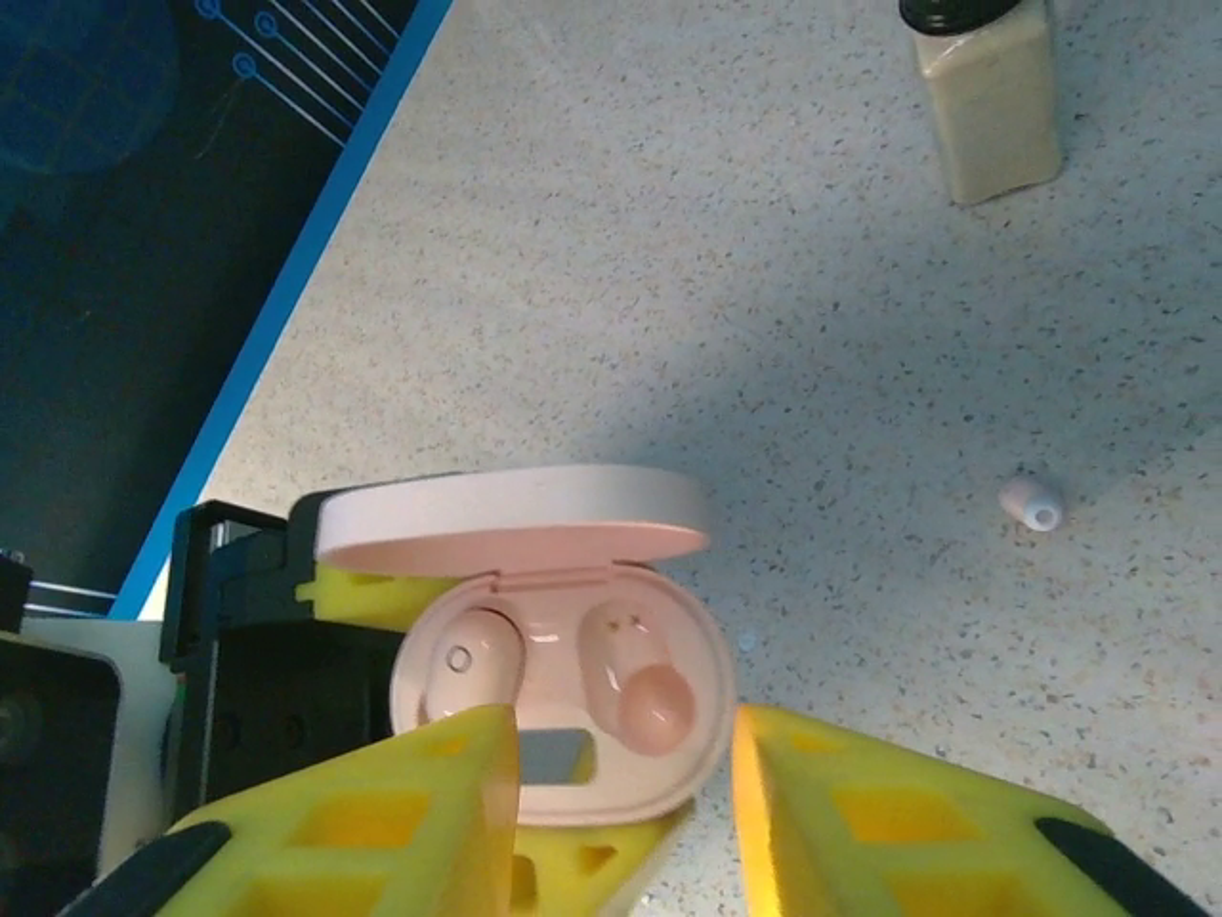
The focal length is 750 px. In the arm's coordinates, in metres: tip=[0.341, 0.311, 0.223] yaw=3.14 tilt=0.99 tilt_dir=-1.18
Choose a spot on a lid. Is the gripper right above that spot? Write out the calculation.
Lid: pixel (569, 516)
Spot straight below the gripper: (702, 753)
Gap right in the image: about -0.001 m
Gap up in the image: about 0.026 m
Image right, in the arm's axes = (cos(yaw), sin(yaw)) = (cos(3.14), sin(3.14)) = (-1.000, 0.002)
Image up, in the arm's axes = (-sin(yaw), cos(yaw)) = (-0.002, -1.000)
Move = gap right * image right + gap up * image up = -0.001 * (-1.000, 0.002) + 0.026 * (-0.002, -1.000) = (0.001, -0.026) m
New position = tip + move = (0.341, 0.311) + (0.001, -0.026) = (0.342, 0.285) m
Length of the move = sqrt(0.001^2 + (-0.026)^2) = 0.026 m
Lined up (within 0.02 m)? 0.026 >= 0.02, so no
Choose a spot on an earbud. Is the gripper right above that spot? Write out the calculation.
Earbud: pixel (482, 650)
Spot straight below the gripper: (702, 753)
Gap right in the image: about -0.033 m
Gap up in the image: about 0.016 m
Image right, in the arm's axes = (cos(yaw), sin(yaw)) = (cos(3.14), sin(3.14)) = (-1.000, 0.002)
Image up, in the arm's axes = (-sin(yaw), cos(yaw)) = (-0.002, -1.000)
Move = gap right * image right + gap up * image up = -0.033 * (-1.000, 0.002) + 0.016 * (-0.002, -1.000) = (0.033, -0.016) m
New position = tip + move = (0.341, 0.311) + (0.033, -0.016) = (0.374, 0.295) m
Length of the move = sqrt(0.033^2 + (-0.016)^2) = 0.037 m
Lined up (within 0.02 m)? 0.037 >= 0.02, so no
